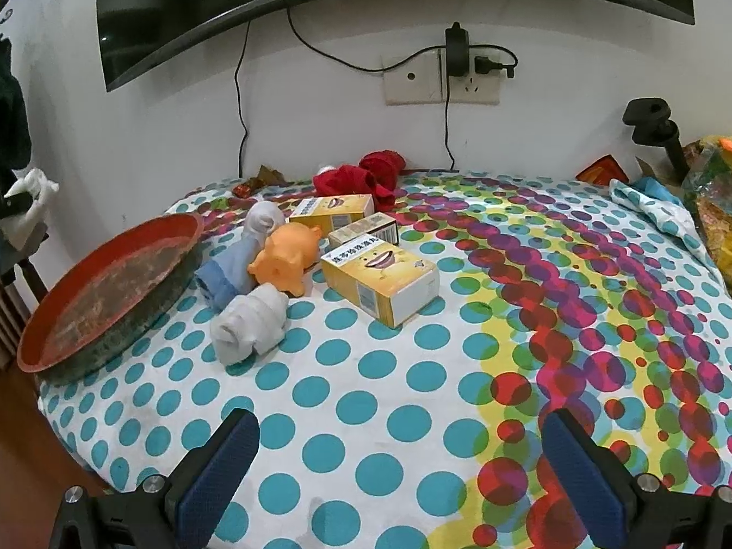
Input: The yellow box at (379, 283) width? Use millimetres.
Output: roughly 58 mm
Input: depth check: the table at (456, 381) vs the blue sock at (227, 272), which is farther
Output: The blue sock is the more distant one.
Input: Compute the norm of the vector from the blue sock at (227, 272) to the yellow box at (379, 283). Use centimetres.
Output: My estimate is 13.6 cm.
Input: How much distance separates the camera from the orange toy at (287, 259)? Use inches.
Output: Its depth is about 10.2 in.
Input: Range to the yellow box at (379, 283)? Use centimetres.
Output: 23.4 cm.
